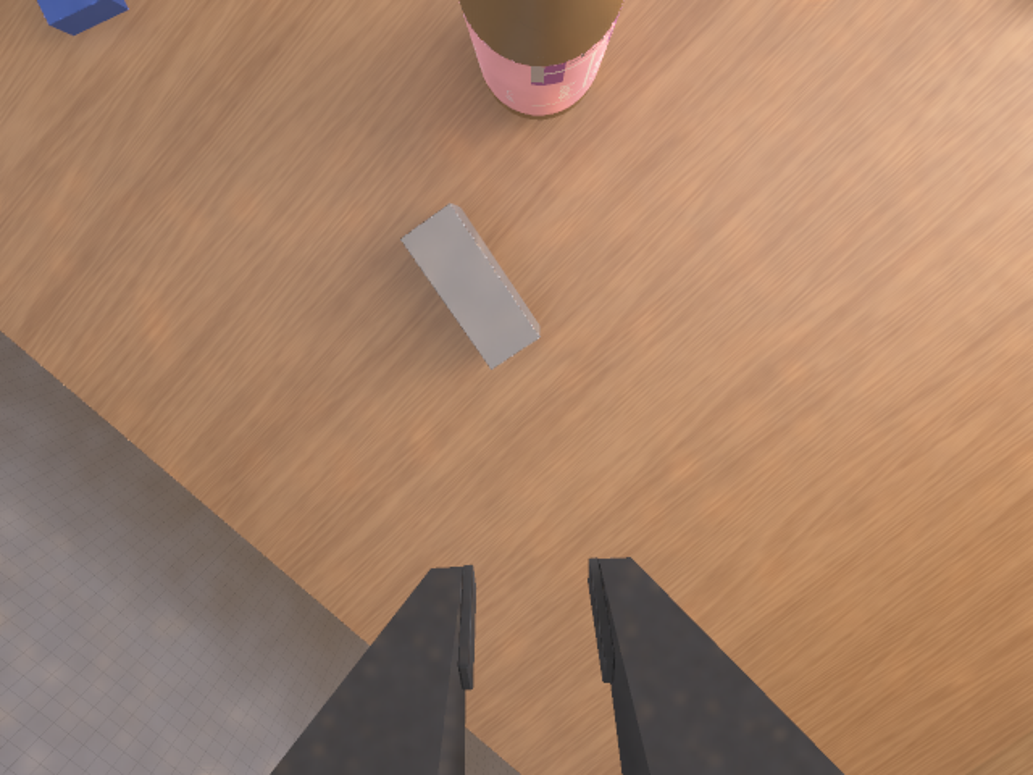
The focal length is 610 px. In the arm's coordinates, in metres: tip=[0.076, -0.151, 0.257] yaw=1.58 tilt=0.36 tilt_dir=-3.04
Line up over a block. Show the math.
Block: at (472, 284)
Where the gripper would land: (533, 353)
Offset right in the picture ~ -0.031 m
Offset up in the picture ~ 0.050 m
Picture right, in the arm's axes = (cos(yaw), sin(yaw)) = (cos(1.58), sin(1.58)) = (-0.009, 1.000)
Picture up, in the arm's axes = (-sin(yaw), cos(yaw)) = (-1.000, -0.009)
Move = offset right * picture right + offset up * picture up = -0.031 * (-0.009, 1.000) + 0.050 * (-1.000, -0.009) = (-0.050, -0.031) m
New position = tip + move = (0.076, -0.151) + (-0.050, -0.031) = (0.026, -0.182) m
Distance to move = sqrt((-0.050)**2 + (-0.031)**2) = 0.059 m
Lined up before the move (within 0.02 m)? 0.059 >= 0.02, so no
